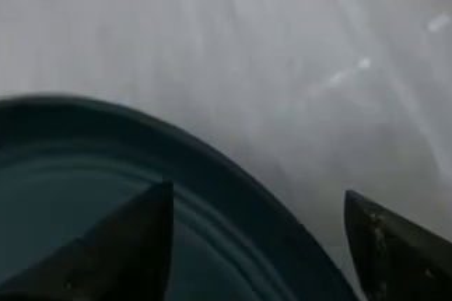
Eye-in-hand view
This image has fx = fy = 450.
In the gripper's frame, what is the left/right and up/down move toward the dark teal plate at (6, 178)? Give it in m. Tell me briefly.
Shift 0.08 metres to the left and 0.02 metres down.
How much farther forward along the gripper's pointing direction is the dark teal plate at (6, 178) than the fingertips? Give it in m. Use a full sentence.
Along the tool axis, the dark teal plate sits beyond the tool tip by 0.05 metres.
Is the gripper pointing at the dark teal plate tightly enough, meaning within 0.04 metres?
No
